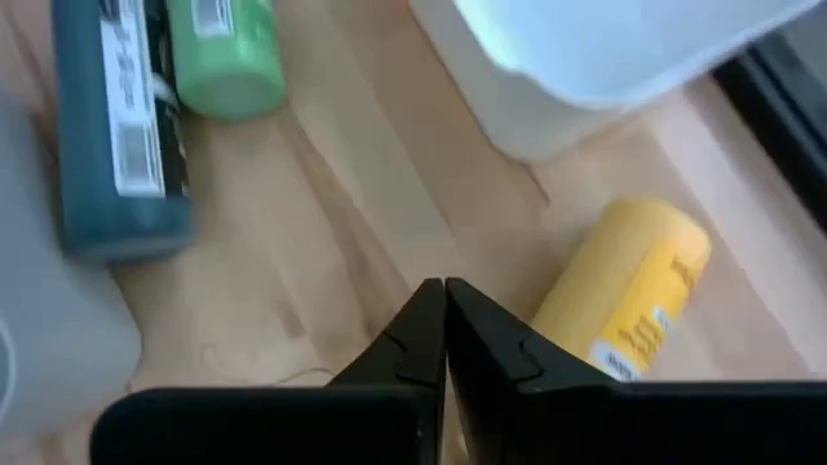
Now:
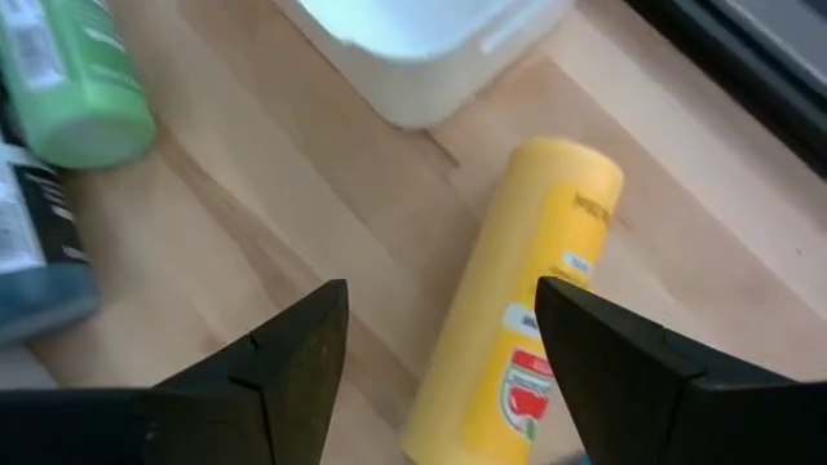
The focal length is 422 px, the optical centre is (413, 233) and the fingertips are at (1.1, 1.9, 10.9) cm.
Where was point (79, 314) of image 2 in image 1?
[170, 250]
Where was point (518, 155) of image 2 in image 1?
[622, 206]
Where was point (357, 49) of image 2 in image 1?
[525, 81]
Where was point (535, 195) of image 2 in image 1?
[634, 247]
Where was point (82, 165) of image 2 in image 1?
[209, 114]
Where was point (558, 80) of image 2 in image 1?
[653, 150]
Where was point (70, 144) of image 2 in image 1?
[210, 91]
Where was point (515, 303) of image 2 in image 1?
[602, 342]
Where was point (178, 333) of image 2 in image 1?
[255, 292]
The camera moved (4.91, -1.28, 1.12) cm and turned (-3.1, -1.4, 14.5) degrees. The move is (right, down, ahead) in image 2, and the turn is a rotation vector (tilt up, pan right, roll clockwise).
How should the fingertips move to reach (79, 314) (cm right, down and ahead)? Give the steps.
Match in image 1: (170, 250)
Lens distortion: small
Corrected for the turn = (170, 250) rotated by (3.1, 1.4, -14.5) degrees = (193, 285)
Parallax in x = 193 − 79 = 114 px
Pixels from centre = 193 − 413 = -220 px
Depth = (focal length × move right − pixels from centre × move ahead) ÷ parallax = (422 × 4.91 − (-220) × 1.12) ÷ 114 = (2072.02 − (-246.4)) ÷ 114 = 2318.42 ÷ 114 = 20.3 cm
Right of the camera ≈ -16.3 cm
Down from the camera ≈ 4.0 cm
Offset = (right, down, depth) − fingertips = (-16.3, 4.0, 20.3) − (1.1, 1.9, 10.9) = (-17.4, 2.1, 9.4) cm
Between the fingers? no
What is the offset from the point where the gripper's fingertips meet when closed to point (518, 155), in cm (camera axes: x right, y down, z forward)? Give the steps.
Match in image 1: (622, 206)
Lens distortion: small
Corrected for the turn = (622, 206) rotated by (3.1, 1.4, -14.5) degrees = (620, 129)
Parallax in x = 620 − 518 = 102 px
Pixels from centre = 620 − 413 = 207 px
Depth = (focal length × move right − pixels from centre × move ahead) ÷ parallax = (422 × 4.91 − 207 × 1.12) ÷ 102 = (2072.02 − 231.84) ÷ 102 = 1840.18 ÷ 102 = 18.0 cm
Right of the camera = (x − centre x) × depth ÷ focal length = (518 − 413) × 18.0 ÷ 422 = 4.5 cm
Down from the camera = (y − centre y) × depth ÷ focal length = (155 − 233) × 18.0 ÷ 422 = -3.3 cm
Offset = (right, down, depth) − fingertips = (4.5, -3.3, 18.0) − (1.1, 1.9, 10.9) = (3.4, -5.2, 7.1) cm
Between the fingers? no
